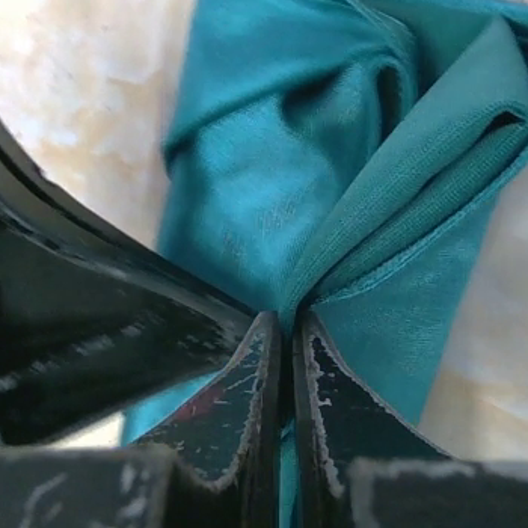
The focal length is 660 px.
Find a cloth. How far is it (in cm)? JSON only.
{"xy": [380, 89], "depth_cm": 17.6}
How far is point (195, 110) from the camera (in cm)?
18.9
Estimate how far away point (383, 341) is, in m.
0.175
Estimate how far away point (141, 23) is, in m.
0.225
